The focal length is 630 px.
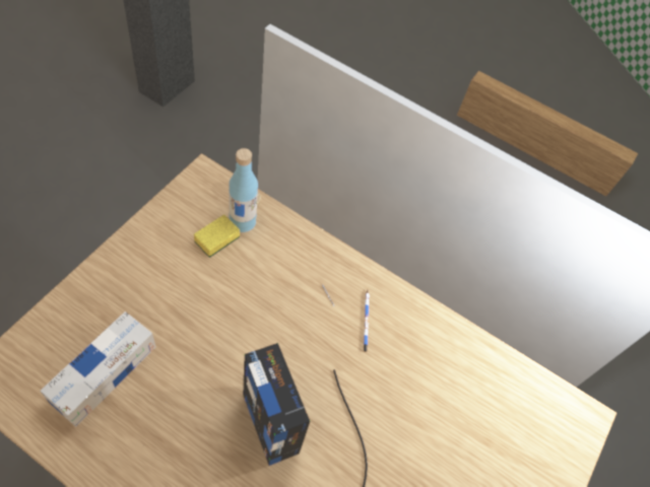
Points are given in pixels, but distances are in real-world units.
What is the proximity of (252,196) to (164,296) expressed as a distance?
0.28 metres

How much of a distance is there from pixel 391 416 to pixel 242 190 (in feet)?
1.77

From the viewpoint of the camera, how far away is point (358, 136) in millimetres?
1552

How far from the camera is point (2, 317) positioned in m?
2.19

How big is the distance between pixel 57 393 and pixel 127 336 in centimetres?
15.3

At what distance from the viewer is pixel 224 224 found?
138.0 cm

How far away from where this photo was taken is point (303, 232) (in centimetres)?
143.1

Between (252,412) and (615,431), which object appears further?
(615,431)

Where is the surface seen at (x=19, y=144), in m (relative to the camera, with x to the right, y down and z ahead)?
(-1.265, -0.410, 2.597)

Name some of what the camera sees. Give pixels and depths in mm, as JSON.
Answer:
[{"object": "bottle", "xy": [243, 193], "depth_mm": 1294}, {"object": "box", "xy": [99, 368], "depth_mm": 1136}, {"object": "sponge", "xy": [216, 235], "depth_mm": 1362}]

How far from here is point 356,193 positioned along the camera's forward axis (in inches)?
67.40

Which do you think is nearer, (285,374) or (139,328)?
(285,374)

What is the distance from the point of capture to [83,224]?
2.43 metres

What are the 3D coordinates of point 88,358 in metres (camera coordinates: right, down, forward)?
(-0.430, 0.210, 1.144)

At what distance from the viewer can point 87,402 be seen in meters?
1.12

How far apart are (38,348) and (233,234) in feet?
1.47

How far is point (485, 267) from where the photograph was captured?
1.62 m

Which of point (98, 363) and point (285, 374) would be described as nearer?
point (285, 374)
